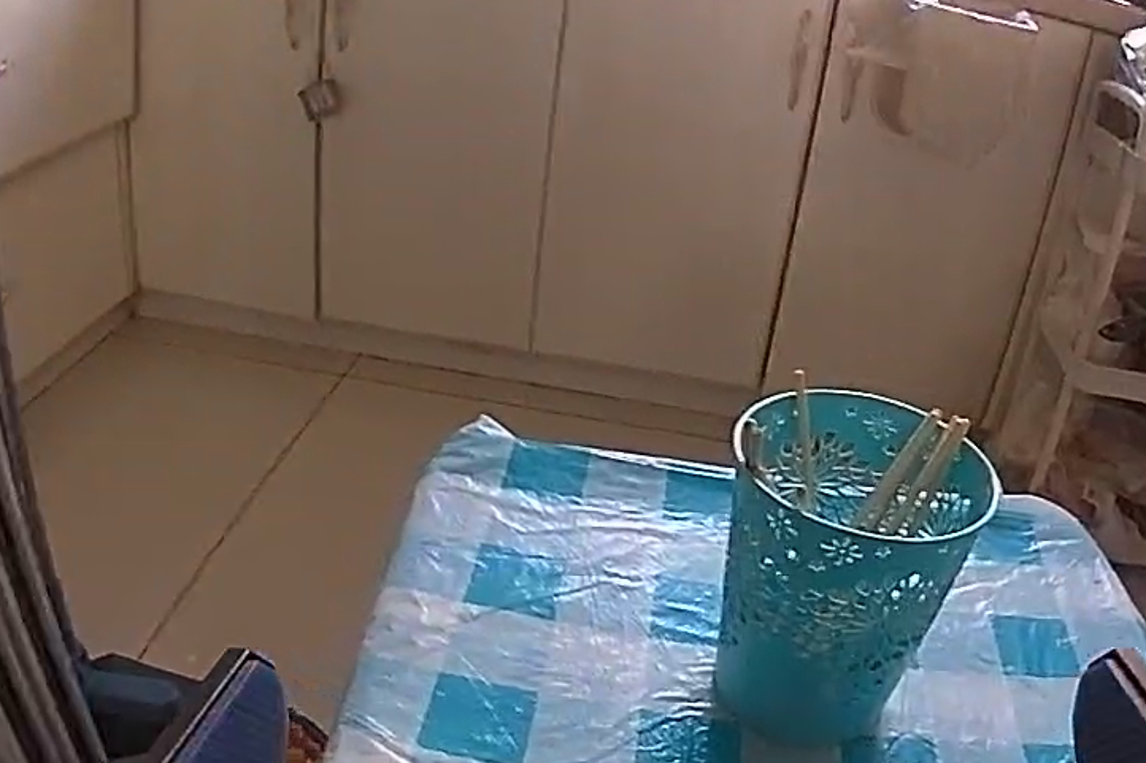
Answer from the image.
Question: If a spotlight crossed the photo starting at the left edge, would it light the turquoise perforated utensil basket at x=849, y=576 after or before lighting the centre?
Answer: After.

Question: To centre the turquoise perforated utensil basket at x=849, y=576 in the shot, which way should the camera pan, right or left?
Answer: Right.

